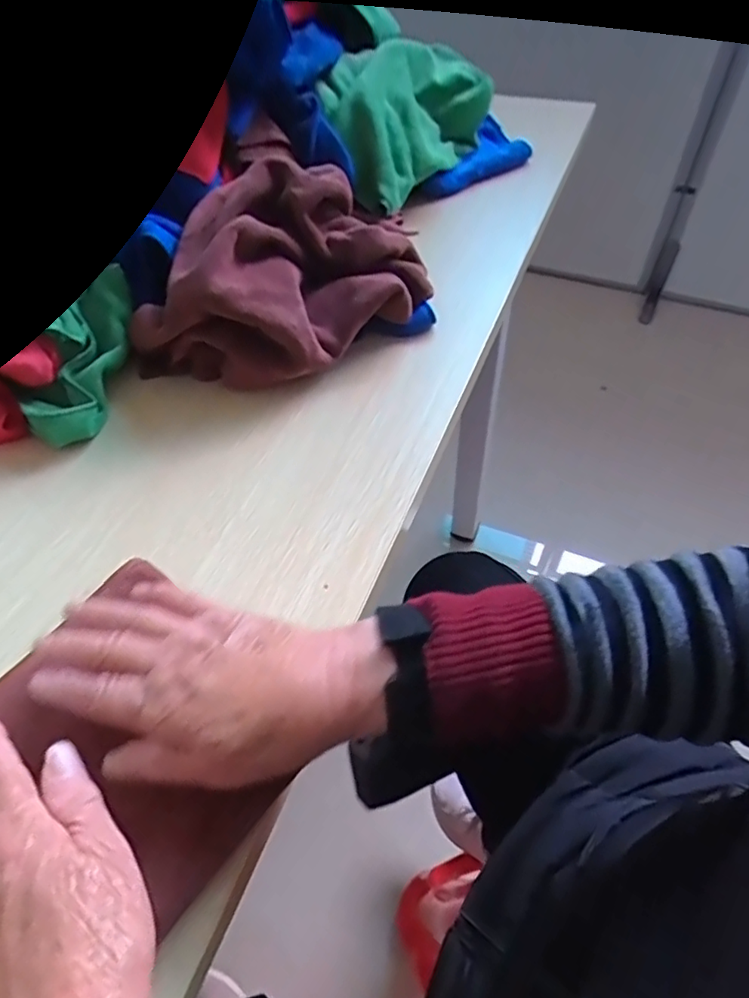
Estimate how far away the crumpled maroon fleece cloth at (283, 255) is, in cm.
49.8
